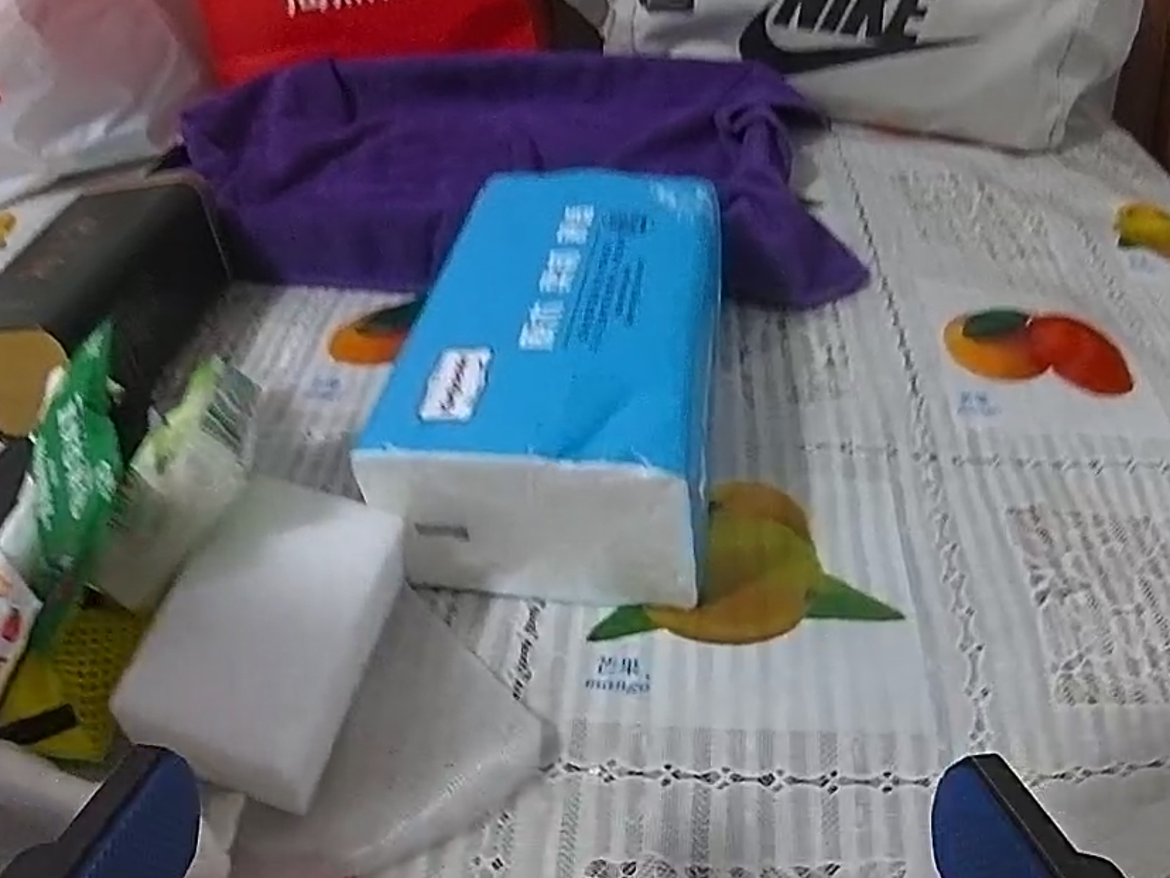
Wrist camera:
Q: Which way along the image's horizontal axis does the blue tissue pack near [543, 416] need to go to meet the purple towel near [346, 173]? Pick left or right.
A) right
B) left
A: B) left
Q: Moving the blue tissue pack near [543, 416] so it sits at the white Miniso bag near [24, 64]: farther from the camera, or closer to the camera?
A) closer
B) farther
A: B) farther
Q: Seen from the camera, does the blue tissue pack near [543, 416] appear closer or farther than the purple towel near [346, 173]?
A) farther
B) closer
A: B) closer
Q: If the robot picked up the white foam block near [245, 670] and carried it to the purple towel near [346, 173], would that object end up farther from the camera or closer to it than where it started?
A) farther
B) closer
A: A) farther
Q: Which way along the image's horizontal axis does the white Miniso bag near [24, 64] need to go to meet the white foam block near [245, 670]? Pick left or right.
A) right
B) left
A: A) right
Q: With respect to the white foam block near [245, 670], does the blue tissue pack near [543, 416] appear down or up in the frame?
A) down
B) up
A: B) up
Q: Toward the blue tissue pack near [543, 416] in the image: is the purple towel near [346, 173] moved up or down?
A) up
B) down
A: B) down
